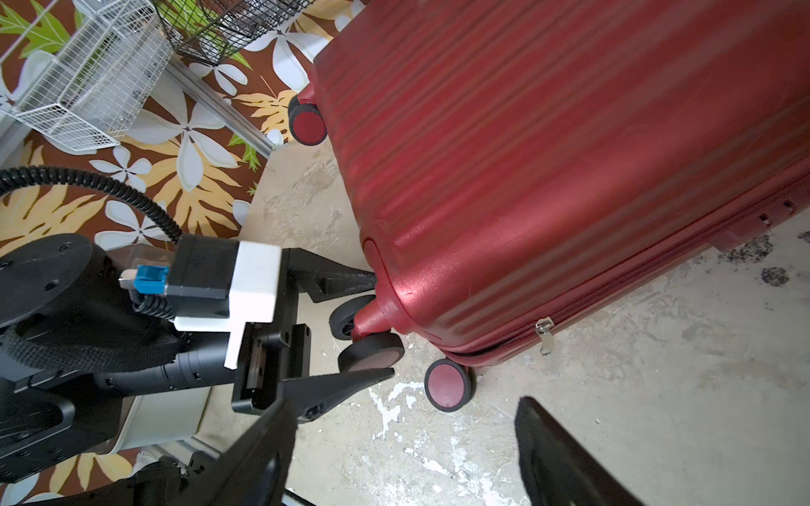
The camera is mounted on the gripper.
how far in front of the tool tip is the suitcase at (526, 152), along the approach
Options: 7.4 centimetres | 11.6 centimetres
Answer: 11.6 centimetres
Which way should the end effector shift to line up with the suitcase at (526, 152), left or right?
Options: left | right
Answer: right
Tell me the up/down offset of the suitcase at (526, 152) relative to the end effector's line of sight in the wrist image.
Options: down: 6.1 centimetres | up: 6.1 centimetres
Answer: up: 6.1 centimetres
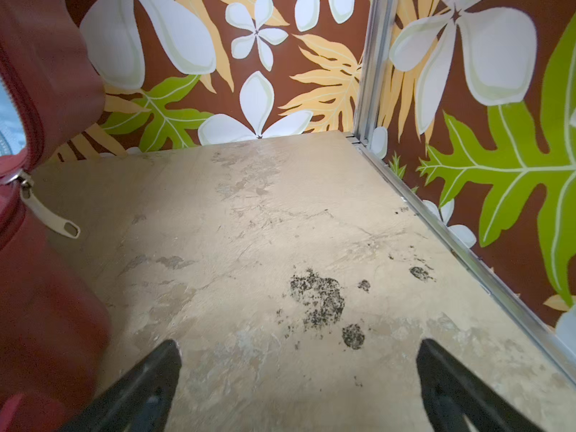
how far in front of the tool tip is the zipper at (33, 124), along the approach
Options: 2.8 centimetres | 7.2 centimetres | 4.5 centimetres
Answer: 7.2 centimetres
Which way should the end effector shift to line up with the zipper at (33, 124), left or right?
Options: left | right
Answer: left
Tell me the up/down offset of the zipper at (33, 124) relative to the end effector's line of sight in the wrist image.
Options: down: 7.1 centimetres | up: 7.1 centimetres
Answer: up: 7.1 centimetres
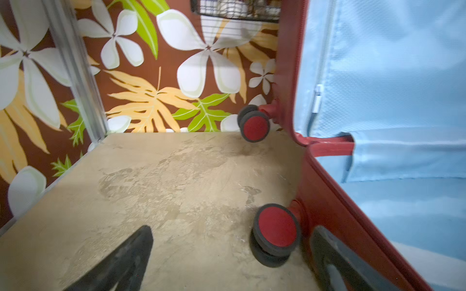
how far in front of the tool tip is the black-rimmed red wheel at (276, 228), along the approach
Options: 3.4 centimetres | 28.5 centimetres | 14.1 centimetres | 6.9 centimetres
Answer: 6.9 centimetres
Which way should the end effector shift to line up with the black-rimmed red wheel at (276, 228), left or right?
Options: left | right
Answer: right
